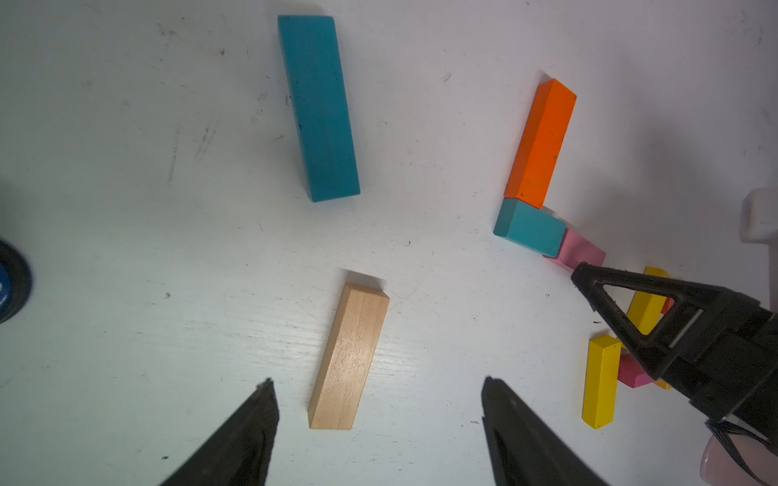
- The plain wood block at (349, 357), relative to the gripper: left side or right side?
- left
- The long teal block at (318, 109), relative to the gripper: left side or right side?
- left
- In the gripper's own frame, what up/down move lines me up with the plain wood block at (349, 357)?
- 5.5 cm down
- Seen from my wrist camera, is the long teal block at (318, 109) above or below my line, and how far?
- 8.0 cm up
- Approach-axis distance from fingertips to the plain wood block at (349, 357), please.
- 6.2 cm
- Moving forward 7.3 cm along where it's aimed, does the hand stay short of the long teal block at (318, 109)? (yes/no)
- yes
